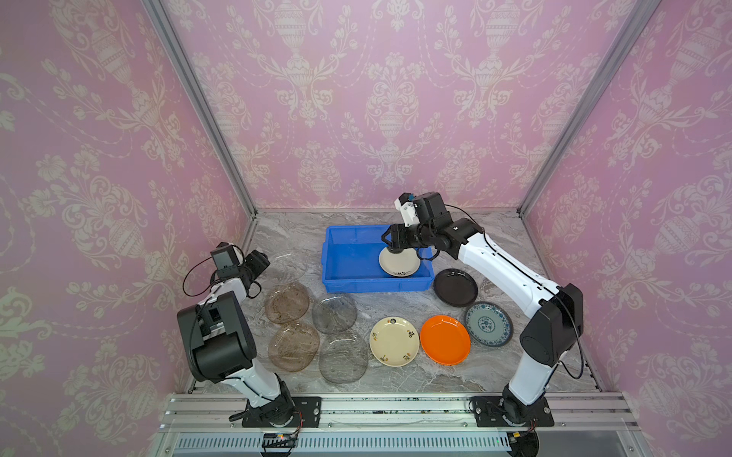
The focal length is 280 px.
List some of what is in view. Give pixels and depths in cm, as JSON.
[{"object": "blue floral patterned plate", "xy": [488, 323], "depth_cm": 91.0}, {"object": "black round plate", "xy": [456, 288], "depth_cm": 96.4}, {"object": "cream plate with flowers", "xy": [394, 341], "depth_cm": 87.3}, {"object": "orange round plate", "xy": [445, 341], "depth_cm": 86.5}]
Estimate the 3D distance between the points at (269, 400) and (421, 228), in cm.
52.6
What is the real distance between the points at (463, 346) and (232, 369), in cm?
62.9
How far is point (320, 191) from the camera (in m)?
1.20
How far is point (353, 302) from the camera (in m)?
0.96
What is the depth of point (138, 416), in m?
0.68
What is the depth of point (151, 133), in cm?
72.1
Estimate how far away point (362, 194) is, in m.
1.20
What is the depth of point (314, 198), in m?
1.22
